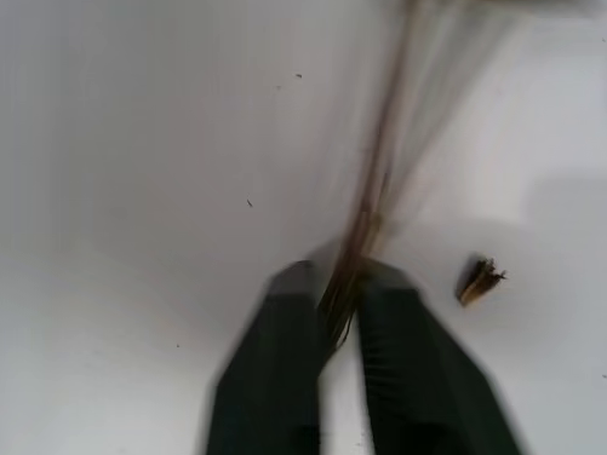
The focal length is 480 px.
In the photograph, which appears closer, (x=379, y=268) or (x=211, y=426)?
(x=211, y=426)

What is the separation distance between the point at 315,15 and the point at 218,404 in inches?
3.08

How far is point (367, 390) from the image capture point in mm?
77

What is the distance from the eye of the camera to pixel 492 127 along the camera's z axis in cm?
10.1

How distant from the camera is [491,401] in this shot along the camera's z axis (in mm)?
69

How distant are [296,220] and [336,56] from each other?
36mm

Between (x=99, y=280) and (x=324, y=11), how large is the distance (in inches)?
3.07

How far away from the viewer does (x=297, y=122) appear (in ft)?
0.34

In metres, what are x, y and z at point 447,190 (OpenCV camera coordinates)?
(0.031, -0.008, 0.104)

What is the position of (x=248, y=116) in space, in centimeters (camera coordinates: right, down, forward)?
(-1.2, -2.4, 10.5)

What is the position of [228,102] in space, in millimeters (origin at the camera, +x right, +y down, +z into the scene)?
(-17, -28, 105)

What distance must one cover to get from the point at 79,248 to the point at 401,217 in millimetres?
74

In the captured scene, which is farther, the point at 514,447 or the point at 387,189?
the point at 387,189

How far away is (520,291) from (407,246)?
0.03 m

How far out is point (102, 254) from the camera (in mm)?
110

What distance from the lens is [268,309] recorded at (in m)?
0.08

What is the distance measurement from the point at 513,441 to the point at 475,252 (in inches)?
1.87

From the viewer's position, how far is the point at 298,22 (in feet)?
0.33

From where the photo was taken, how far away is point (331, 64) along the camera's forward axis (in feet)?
0.33

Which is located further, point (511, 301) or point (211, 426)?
point (511, 301)

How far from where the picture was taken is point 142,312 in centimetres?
10.9
